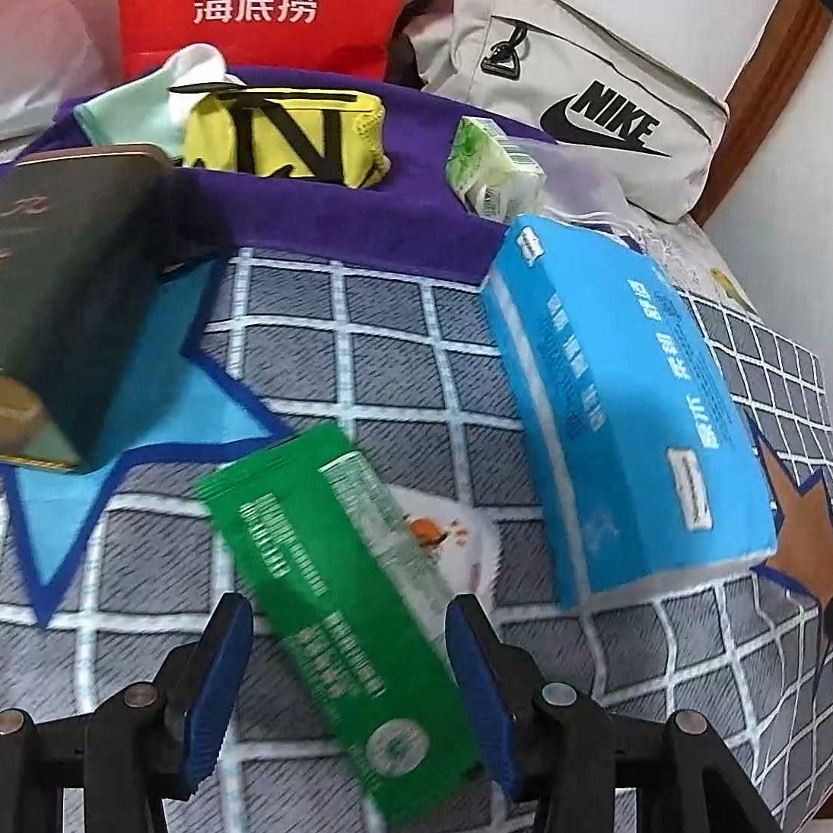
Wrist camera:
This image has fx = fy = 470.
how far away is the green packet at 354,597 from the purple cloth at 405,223 16.0 centimetres
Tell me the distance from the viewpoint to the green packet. 13.7 centimetres
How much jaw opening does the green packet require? 5.2 centimetres
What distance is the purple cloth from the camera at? 18.5 centimetres
